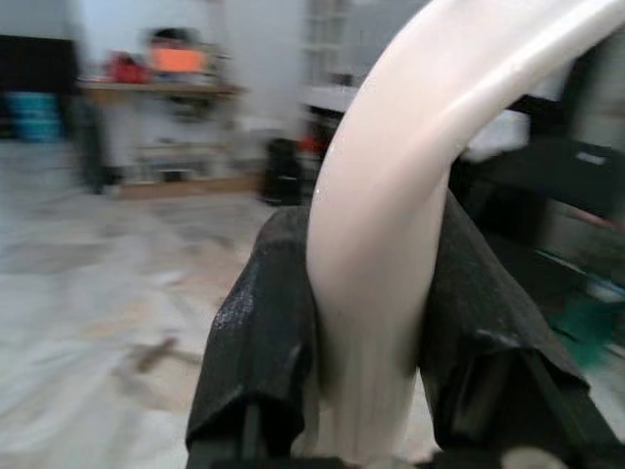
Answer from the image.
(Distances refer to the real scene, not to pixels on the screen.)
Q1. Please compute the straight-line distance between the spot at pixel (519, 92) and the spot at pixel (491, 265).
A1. A string stretched from the spot at pixel (519, 92) to the spot at pixel (491, 265) would measure 3.0 cm.

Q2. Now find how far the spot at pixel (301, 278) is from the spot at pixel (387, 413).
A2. In the real scene, the spot at pixel (387, 413) and the spot at pixel (301, 278) are separated by 3.6 cm, point to point.

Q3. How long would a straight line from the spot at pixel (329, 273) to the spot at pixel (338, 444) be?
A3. The estimated distance from the spot at pixel (338, 444) to the spot at pixel (329, 273) is 4.4 cm.

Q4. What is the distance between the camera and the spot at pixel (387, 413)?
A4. Relative to the camera, the spot at pixel (387, 413) sits at a depth of 7.9 cm.

